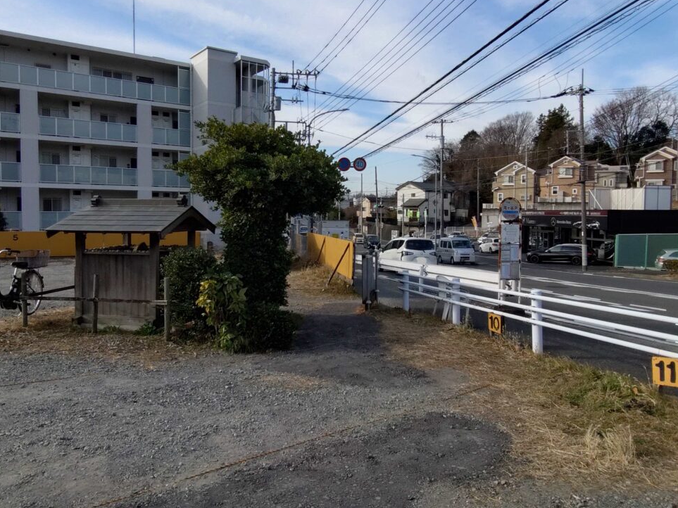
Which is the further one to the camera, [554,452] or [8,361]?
[8,361]

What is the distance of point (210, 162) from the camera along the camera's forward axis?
863 cm

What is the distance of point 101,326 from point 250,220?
339 centimetres

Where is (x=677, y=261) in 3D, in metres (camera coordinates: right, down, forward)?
(16.83, 0.36, 27.10)

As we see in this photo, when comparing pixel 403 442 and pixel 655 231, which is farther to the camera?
pixel 655 231

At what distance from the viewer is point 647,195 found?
45803 mm

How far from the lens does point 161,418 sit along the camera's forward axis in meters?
5.14

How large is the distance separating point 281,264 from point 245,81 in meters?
29.7

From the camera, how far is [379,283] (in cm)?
1979

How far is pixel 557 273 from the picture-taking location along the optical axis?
93.3 feet

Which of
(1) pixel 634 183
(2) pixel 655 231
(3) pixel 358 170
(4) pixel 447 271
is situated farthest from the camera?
(1) pixel 634 183

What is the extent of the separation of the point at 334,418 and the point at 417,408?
0.88m

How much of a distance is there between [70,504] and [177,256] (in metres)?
5.56

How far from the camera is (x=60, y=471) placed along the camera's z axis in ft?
13.1

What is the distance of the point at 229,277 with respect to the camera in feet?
26.4

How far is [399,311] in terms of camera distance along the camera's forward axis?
11.8m

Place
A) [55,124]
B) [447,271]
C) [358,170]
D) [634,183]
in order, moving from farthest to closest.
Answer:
1. [634,183]
2. [55,124]
3. [358,170]
4. [447,271]

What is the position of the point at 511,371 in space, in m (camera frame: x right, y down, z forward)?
(2.14, 1.46, 6.77)

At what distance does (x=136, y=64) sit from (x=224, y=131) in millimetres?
28244

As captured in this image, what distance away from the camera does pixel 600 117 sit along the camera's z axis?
73.0 metres

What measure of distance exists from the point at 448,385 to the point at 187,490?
11.1 feet

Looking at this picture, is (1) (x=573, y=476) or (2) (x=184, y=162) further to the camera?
(2) (x=184, y=162)

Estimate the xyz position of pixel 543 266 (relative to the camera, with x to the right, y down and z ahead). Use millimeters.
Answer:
(13251, 796, 35325)
